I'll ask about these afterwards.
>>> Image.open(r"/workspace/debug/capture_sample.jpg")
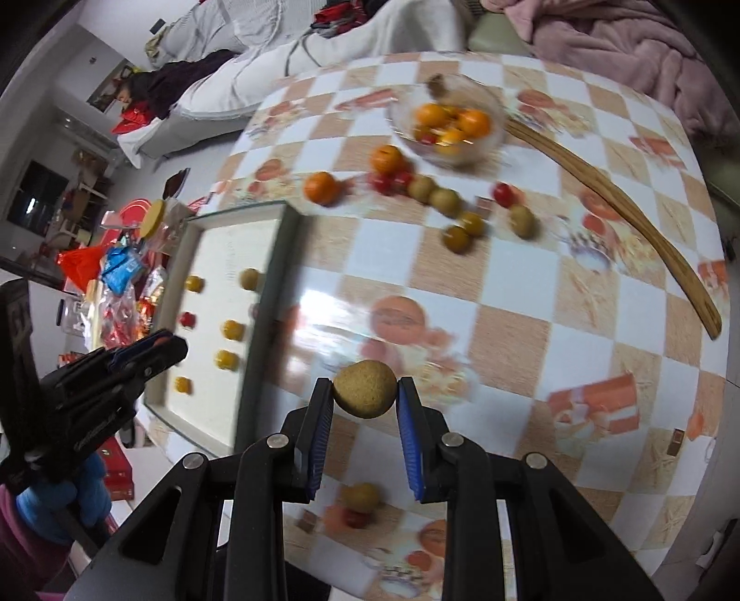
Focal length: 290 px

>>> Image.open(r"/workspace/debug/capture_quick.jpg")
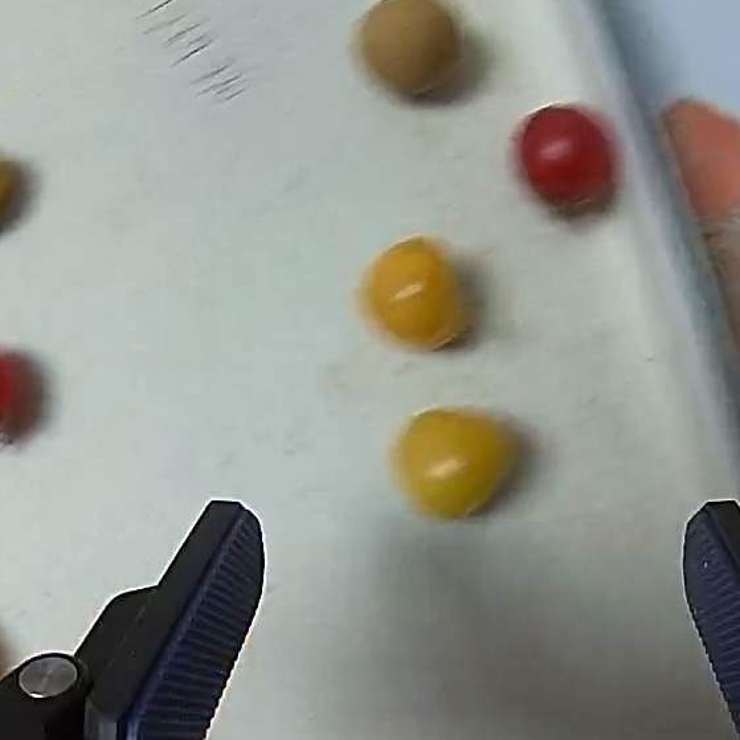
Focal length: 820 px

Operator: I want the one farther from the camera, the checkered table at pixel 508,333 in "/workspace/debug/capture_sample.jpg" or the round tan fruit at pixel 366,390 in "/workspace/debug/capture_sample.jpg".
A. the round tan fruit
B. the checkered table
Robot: B. the checkered table
